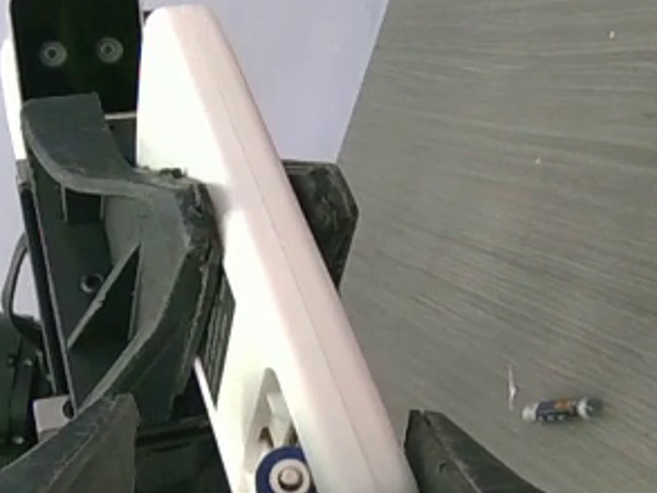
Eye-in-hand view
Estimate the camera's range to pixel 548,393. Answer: About 16.8 in
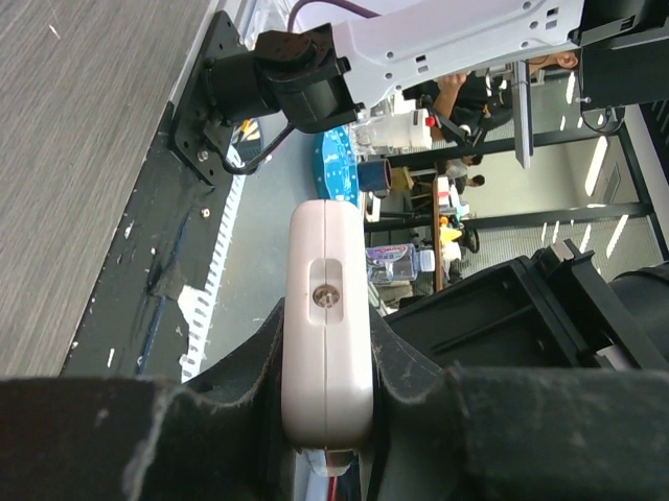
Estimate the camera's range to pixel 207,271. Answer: About 15.5 in
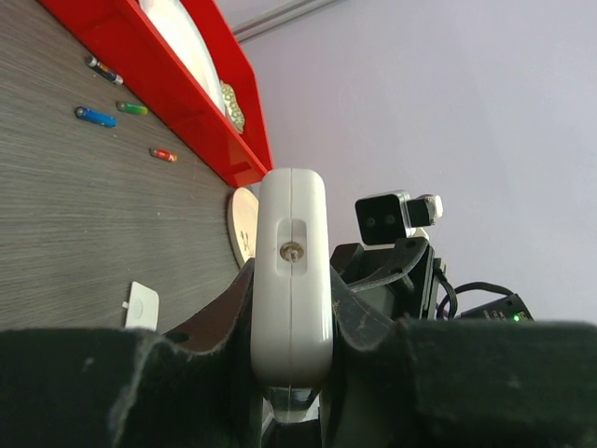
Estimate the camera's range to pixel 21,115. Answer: About 10.5 in
